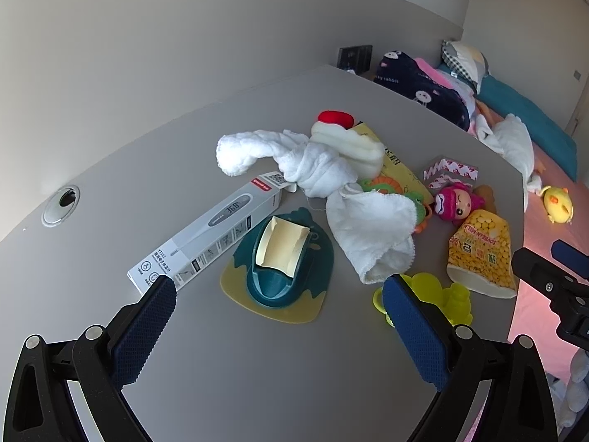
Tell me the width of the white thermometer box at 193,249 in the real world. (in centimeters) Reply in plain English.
The true width of the white thermometer box at 193,249 is 3.3 cm.
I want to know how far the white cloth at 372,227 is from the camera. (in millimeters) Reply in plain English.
The white cloth at 372,227 lies at roughly 193 mm from the camera.
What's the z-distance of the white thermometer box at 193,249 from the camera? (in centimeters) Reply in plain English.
The depth of the white thermometer box at 193,249 is 17.4 cm.
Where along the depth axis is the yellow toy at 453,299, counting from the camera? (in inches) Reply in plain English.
From the lens, the yellow toy at 453,299 is about 6.3 in away.
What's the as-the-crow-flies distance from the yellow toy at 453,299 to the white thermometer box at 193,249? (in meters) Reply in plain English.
The straight-line distance between the yellow toy at 453,299 and the white thermometer box at 193,249 is 0.204 m.
